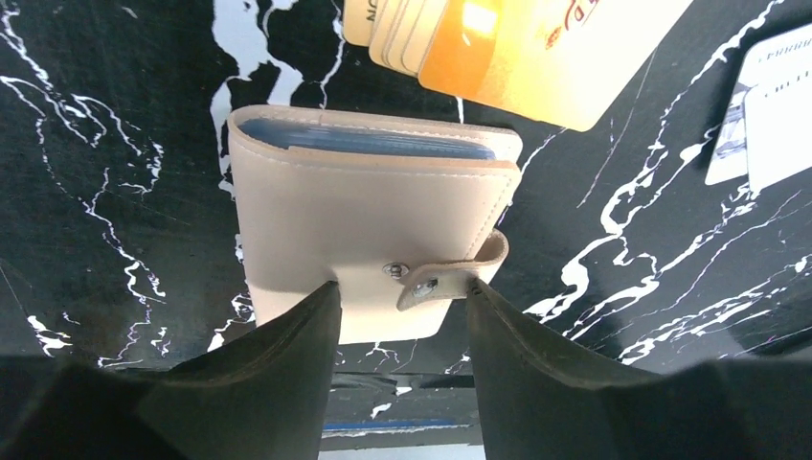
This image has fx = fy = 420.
Operator: How far must the jaws travel forward to reach the level of the white card at pixel (777, 55)? I need it in metres. Format: JSON
Robot: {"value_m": 0.024}
Operator: Robot, how far forward along the tool axis is the orange card at pixel (539, 57) from your fingertips? I need it in metres. Format: JSON
Robot: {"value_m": 0.014}
Operator: For alignment with the orange card at pixel (539, 57), would you move the gripper left or right? Format: JSON
Robot: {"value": "right"}
Operator: how much do we shift the wrist sideways to center the fingers on the wallet
I need it in metres. Format: JSON Use signs: + is right.
Robot: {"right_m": -0.007}
Operator: Relative to the hand, does the white card at pixel (777, 55) fall on the left or right? Format: JSON
Robot: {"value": "right"}
